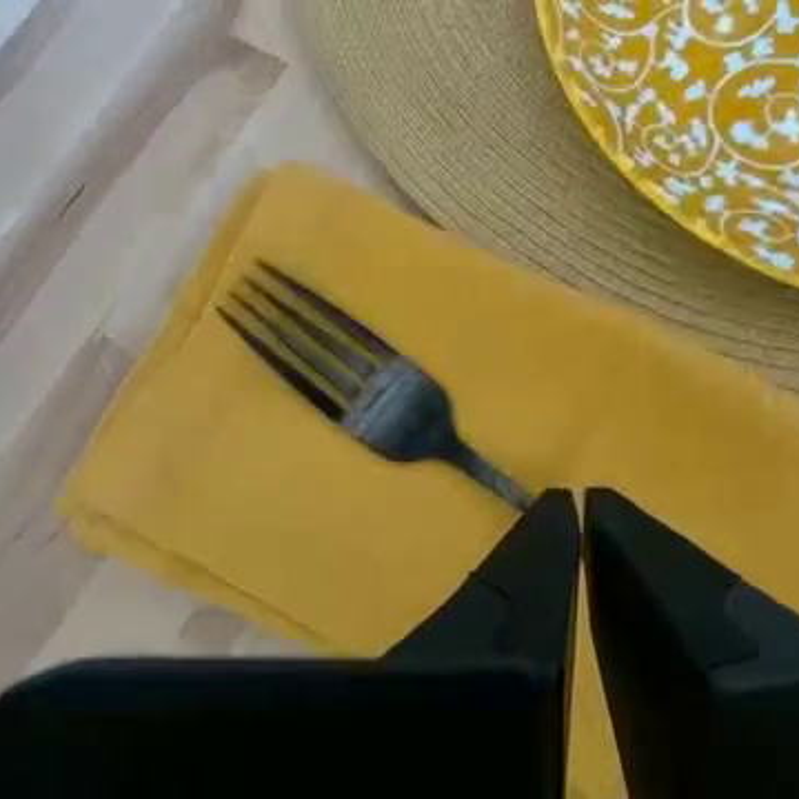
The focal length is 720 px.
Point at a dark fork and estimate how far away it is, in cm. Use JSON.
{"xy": [367, 387], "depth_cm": 19.7}
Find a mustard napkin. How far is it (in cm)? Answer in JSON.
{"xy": [229, 491], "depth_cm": 19.3}
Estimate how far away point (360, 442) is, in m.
0.196
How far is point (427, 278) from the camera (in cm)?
20.2
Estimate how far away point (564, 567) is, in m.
0.079
